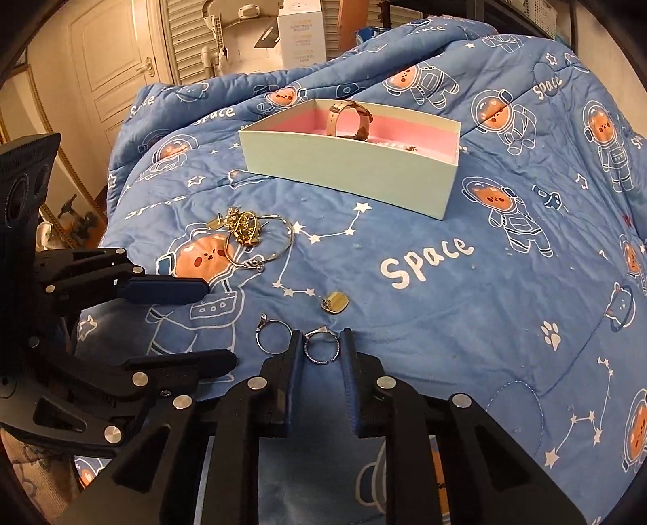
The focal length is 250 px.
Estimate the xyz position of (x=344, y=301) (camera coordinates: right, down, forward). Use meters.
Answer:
(0.012, 0.016, 0.135)

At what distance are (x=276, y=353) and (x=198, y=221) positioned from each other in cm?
13.6

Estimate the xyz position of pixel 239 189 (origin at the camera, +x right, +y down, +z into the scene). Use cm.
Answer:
(-7.8, -7.8, 21.5)

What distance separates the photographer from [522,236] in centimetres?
15.9

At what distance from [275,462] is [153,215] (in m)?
0.228

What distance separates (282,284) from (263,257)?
27mm

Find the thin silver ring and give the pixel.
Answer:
(322, 346)

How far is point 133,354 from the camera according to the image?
0.106 m

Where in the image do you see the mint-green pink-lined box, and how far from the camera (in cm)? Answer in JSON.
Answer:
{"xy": [344, 172], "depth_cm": 18.6}

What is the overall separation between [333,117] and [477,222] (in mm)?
177

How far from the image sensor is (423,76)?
0.245 metres

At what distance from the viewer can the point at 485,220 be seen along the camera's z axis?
0.173 metres

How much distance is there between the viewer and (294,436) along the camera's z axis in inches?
3.57

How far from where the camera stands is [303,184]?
0.698ft

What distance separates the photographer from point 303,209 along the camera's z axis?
0.190m

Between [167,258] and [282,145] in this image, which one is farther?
[282,145]

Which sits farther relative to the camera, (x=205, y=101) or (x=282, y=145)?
(x=205, y=101)

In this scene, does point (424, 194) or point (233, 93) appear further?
point (233, 93)

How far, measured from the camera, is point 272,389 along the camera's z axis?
77 millimetres
